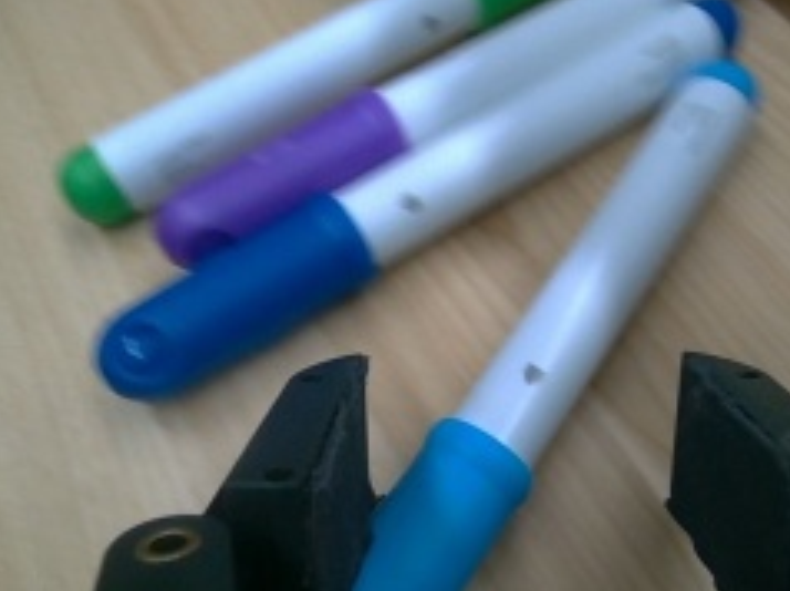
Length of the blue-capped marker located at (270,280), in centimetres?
13.2 cm end to end.
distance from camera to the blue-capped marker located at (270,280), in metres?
That's 0.116 m.
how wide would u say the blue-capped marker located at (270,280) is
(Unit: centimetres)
I'd say 1.6 cm.
